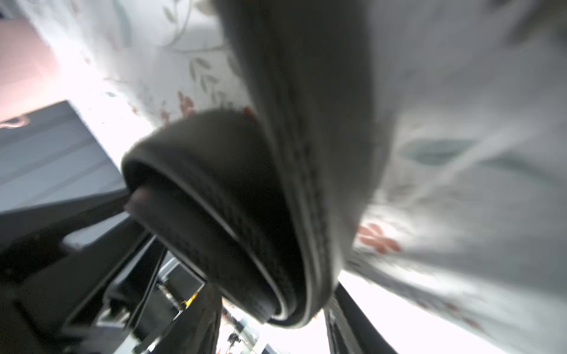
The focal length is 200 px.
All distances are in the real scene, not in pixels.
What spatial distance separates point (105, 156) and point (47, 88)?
25.6 centimetres

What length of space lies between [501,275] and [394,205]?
0.029 meters

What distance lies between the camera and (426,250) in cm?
6.2

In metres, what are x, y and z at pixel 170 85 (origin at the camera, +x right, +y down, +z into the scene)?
(-0.055, -0.043, 0.104)

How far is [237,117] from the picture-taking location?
0.252 ft

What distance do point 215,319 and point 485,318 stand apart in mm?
92

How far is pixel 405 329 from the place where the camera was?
0.092 m

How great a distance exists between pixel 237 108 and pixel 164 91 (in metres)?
0.060

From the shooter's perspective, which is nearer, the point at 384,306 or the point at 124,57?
the point at 384,306

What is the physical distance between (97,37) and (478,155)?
197mm

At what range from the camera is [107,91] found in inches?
7.07

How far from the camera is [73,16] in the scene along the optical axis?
0.438 feet

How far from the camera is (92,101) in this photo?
0.246 metres

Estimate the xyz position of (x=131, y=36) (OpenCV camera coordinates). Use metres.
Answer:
(-0.073, -0.065, 0.101)

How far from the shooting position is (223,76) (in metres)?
0.076

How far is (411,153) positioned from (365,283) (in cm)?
6.9

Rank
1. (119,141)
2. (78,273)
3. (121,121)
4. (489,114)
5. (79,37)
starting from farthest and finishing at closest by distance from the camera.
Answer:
(119,141) → (121,121) → (79,37) → (78,273) → (489,114)

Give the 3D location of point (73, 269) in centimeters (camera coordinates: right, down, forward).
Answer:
(-8.1, 3.7, 8.0)

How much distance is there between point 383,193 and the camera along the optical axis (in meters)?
0.061

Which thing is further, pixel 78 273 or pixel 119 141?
pixel 119 141

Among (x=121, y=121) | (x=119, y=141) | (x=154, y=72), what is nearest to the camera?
(x=154, y=72)

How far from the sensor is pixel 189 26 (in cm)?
7.2
